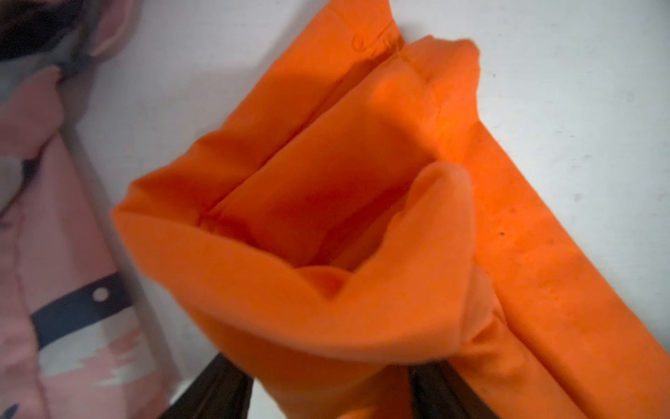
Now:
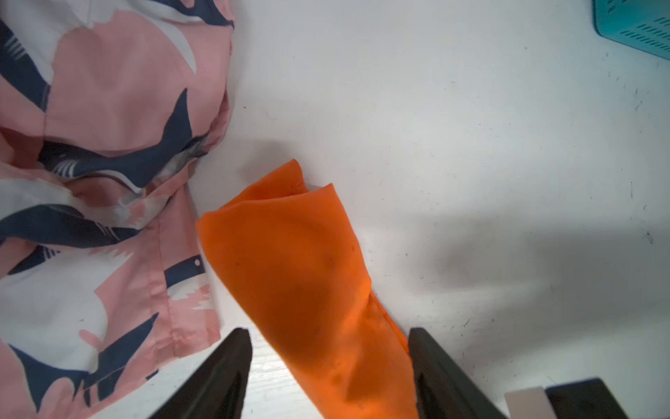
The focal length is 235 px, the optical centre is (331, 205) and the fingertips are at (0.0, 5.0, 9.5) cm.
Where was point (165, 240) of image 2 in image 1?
[29, 251]
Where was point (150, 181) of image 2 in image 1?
out of view
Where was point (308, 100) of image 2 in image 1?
out of view
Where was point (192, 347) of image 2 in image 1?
out of view
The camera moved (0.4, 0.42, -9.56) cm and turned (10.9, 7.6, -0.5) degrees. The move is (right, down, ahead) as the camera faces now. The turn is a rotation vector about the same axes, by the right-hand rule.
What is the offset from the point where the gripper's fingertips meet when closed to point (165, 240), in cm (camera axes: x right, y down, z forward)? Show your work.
Match in image 1: (29, 251)
Lens distortion: small
With the camera's turn undone = (29, 251) rotated by (-10.9, -7.6, 0.5) degrees = (-99, 313)
Shift in x = -99 - 165 = -264 px
Pixels from centre = -99 - 331 = -430 px
Depth = (focal length × move right - pixels from centre × move ahead) / shift = (235 × 0.4 - (-430) × (-9.56)) / (-264) = (94 - 4110.8) / (-264) = -4016.8 / (-264) = 15.2 cm
Right of the camera ≈ -10.8 cm
Down from the camera ≈ 2.1 cm
Offset = (right, down, depth) - fingertips = (-10.8, 2.1, 15.2) - (0.0, 5.0, 9.5) = (-10.8, -2.9, 5.7) cm
Is that point where the fingertips would close? no
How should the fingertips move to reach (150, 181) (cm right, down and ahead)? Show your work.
Match in image 1: out of view, so can't triangulate
Depth ≈ 14.1 cm
Right of the camera = (x - centre x) × depth / focal length = (150 - 331) × 14.1 / 235 = -10.9 cm
Down from the camera = (y - centre y) × depth / focal length = (181 - 205) × 14.1 / 235 = -1.4 cm
Offset = (right, down, depth) - fingertips = (-10.9, -1.4, 14.1) - (0.0, 5.0, 9.5) = (-10.9, -6.4, 4.6) cm
Is that point where the fingertips would close? no
